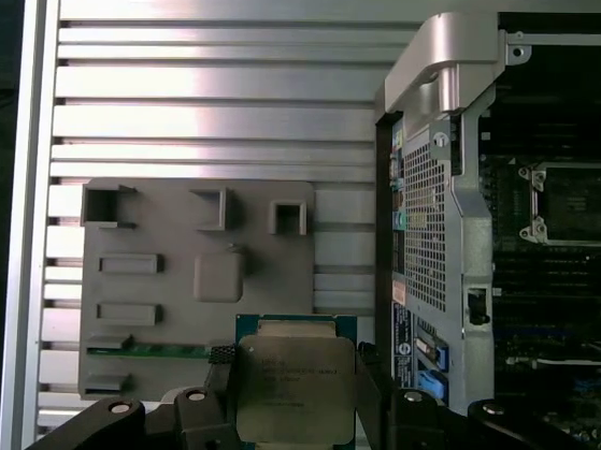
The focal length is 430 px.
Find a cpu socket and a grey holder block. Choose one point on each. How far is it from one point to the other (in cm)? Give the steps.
Cpu socket: pixel (571, 194), depth ≈ 37.9 cm
Grey holder block: pixel (287, 216), depth ≈ 39.1 cm
Offset across the image ≈ 25.6 cm
Depth offset = 39.1 - 37.9 = 1.2 cm
Straight-line distance = sqrt(offset across the image^2 + depth offset^2) = sqrt(25.6^2 + 1.2^2) = 25.6 cm
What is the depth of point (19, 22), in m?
1.312
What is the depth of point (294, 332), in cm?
15.5
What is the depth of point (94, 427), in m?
0.093
